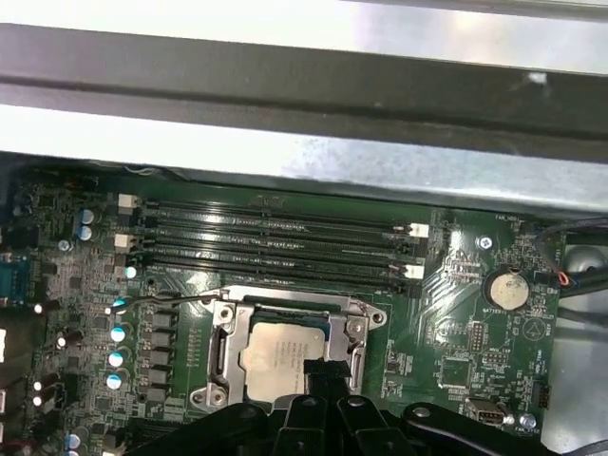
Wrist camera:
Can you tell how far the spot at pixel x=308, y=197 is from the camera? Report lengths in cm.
About 20.5 centimeters from the camera.
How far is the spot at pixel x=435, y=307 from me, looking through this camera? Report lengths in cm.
20.6 centimeters or so.
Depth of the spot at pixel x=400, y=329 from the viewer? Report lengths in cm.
20.7 centimeters.
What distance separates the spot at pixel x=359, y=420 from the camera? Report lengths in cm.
Around 10.4 centimeters.
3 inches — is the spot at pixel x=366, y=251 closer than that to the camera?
no
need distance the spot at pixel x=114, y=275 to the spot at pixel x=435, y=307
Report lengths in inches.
Around 7.1 inches, point to point.
